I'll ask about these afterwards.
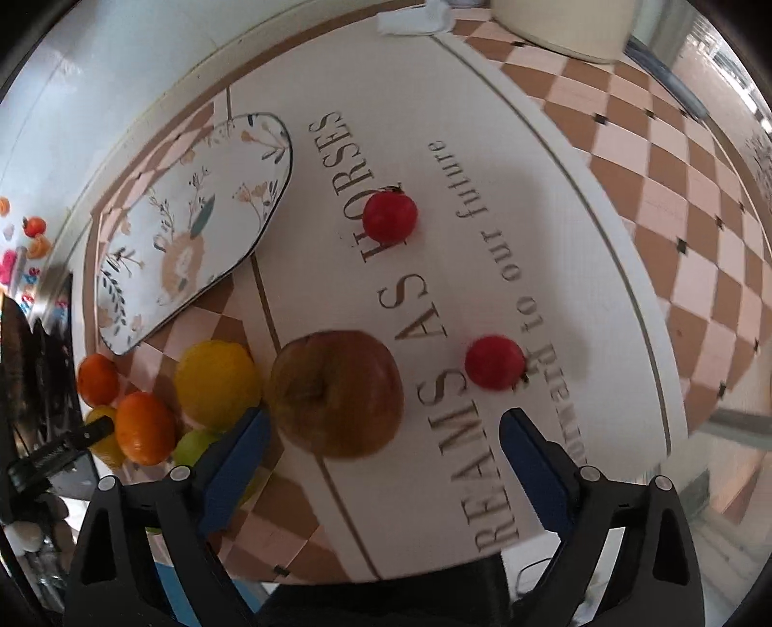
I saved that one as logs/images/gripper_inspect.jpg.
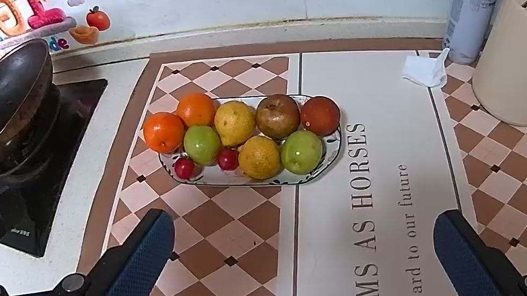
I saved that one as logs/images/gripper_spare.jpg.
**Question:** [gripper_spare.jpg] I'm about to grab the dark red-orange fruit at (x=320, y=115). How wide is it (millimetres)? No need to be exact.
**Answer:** about 57 millimeters

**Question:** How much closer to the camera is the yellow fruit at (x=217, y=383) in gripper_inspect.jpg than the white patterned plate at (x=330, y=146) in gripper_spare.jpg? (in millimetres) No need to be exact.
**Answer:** 323 millimeters

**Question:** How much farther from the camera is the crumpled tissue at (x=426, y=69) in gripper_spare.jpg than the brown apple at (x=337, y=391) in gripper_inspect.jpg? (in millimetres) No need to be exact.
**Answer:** 443 millimeters

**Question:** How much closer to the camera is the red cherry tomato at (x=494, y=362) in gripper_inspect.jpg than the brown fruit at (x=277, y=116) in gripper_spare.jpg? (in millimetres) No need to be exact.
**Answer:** 321 millimeters

